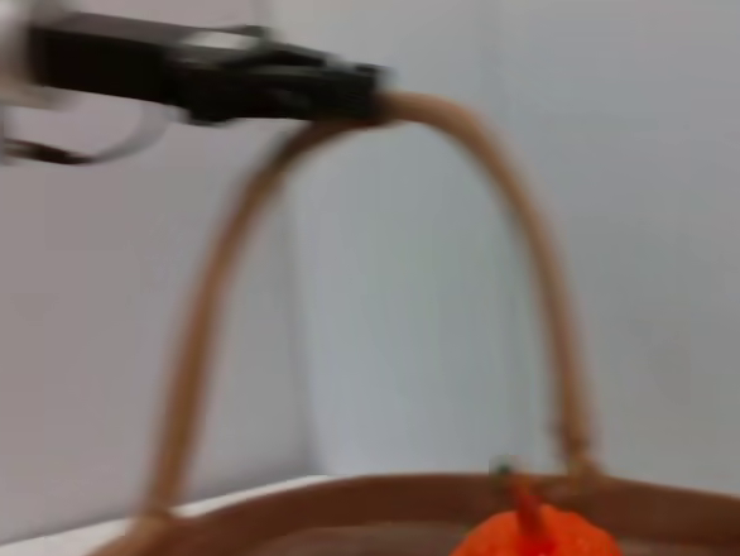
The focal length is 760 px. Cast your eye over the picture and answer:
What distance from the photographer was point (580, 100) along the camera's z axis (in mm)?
502

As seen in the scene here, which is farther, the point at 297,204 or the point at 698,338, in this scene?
the point at 297,204

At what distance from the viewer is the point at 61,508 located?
815 millimetres

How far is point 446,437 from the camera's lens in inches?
27.51

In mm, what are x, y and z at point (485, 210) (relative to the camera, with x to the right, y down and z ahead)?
(92, -54, 605)

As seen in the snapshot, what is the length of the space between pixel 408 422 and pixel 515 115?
1.104 ft

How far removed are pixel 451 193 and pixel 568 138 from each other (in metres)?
0.15

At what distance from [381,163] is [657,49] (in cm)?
33.5

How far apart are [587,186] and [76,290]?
542mm

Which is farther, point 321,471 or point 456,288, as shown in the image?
point 321,471

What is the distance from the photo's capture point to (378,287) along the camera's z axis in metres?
0.79

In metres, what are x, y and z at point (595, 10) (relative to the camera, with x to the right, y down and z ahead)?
(0.142, -0.169, 0.485)

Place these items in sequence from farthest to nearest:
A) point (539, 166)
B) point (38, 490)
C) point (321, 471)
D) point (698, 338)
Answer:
point (321, 471)
point (38, 490)
point (539, 166)
point (698, 338)

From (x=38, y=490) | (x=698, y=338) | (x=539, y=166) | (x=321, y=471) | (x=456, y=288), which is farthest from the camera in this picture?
(x=321, y=471)

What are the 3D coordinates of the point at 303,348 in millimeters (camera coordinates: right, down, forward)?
(-83, 88, 961)

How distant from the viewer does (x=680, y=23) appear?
429 mm

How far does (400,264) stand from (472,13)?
0.802 ft

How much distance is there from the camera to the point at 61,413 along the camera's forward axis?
31.76 inches

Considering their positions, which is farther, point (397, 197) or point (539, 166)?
point (397, 197)

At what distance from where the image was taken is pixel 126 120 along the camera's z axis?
788 mm

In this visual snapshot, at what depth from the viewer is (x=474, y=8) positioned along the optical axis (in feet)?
1.95

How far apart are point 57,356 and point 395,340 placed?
1.152 ft

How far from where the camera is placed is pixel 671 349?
449 millimetres
